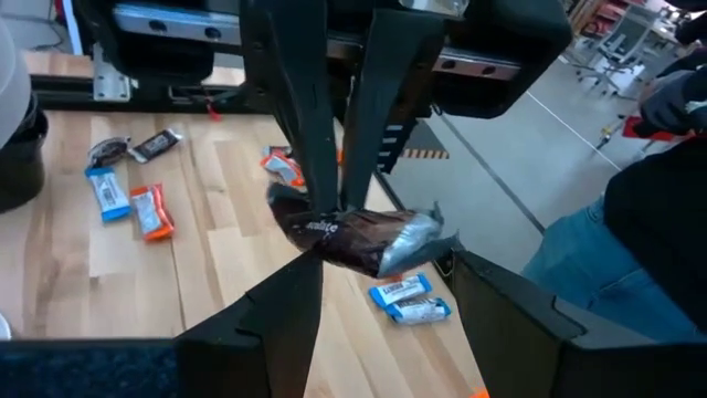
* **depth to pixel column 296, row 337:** 76 mm
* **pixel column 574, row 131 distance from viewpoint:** 3498 mm
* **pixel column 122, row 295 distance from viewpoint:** 392 mm
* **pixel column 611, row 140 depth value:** 3571 mm
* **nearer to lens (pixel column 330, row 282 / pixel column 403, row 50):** pixel column 403, row 50
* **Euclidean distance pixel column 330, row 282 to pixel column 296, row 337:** 423 mm
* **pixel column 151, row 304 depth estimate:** 395 mm
